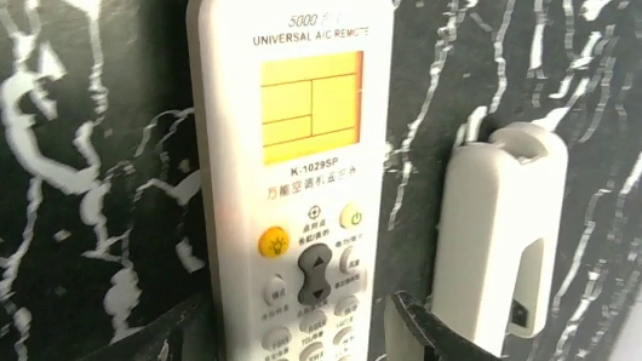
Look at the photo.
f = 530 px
Input: how much further does the gripper need to advance to be level with the white remote seen at column 288, row 28
Output: Roughly 22 mm.
